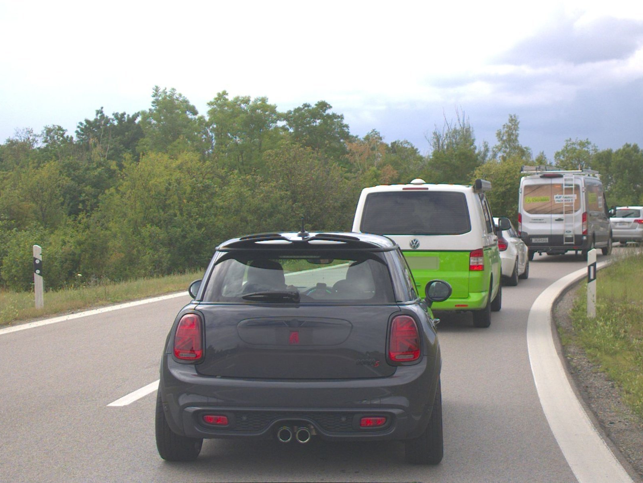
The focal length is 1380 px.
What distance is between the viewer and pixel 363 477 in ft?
26.7

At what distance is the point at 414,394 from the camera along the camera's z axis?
25.5 feet

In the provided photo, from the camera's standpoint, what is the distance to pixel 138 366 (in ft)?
46.5

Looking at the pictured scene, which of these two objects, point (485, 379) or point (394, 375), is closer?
point (394, 375)

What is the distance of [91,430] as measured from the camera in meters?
9.94

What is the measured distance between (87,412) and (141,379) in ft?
7.72

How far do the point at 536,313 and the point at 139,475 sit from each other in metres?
13.7

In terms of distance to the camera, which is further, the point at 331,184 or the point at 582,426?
the point at 331,184

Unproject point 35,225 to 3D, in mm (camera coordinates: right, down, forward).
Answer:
(-10489, -589, 50420)

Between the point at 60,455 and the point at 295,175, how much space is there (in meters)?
44.5

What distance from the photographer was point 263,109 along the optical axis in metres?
62.8

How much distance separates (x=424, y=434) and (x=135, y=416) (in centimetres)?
343

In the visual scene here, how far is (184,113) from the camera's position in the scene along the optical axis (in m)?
62.7

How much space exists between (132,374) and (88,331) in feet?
17.2

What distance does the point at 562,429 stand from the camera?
10.00 metres

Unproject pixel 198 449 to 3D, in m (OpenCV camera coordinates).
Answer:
(-0.73, 1.22, 8.13)

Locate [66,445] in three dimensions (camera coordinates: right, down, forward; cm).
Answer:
(-170, 135, 916)

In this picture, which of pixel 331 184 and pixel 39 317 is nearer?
pixel 39 317

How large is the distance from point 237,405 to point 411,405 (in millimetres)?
987

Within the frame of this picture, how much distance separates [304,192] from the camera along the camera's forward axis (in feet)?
171

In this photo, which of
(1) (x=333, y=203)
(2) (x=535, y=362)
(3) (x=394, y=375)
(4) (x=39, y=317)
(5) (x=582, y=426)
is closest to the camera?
(3) (x=394, y=375)

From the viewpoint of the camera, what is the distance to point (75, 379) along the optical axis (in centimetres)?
1303

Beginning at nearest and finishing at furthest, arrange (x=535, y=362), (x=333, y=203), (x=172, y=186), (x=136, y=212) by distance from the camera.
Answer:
(x=535, y=362)
(x=136, y=212)
(x=172, y=186)
(x=333, y=203)
